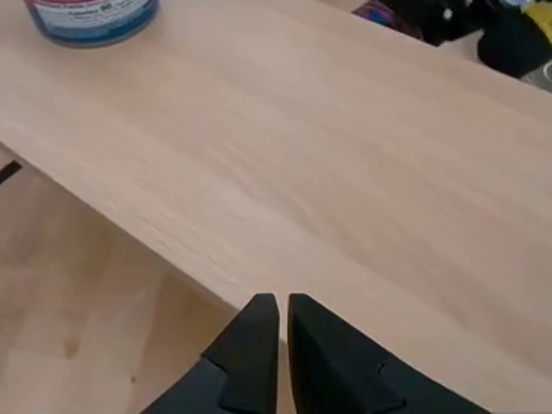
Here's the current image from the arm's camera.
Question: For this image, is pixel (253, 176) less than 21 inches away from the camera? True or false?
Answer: true

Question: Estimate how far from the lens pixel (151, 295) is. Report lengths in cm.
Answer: 36.3 centimeters

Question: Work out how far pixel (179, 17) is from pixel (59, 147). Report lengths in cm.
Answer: 12.0 centimeters

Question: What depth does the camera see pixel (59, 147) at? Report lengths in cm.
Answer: 24.6 centimeters

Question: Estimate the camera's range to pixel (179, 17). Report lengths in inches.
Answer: 12.2 inches

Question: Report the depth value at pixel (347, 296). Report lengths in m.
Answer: 0.204 meters

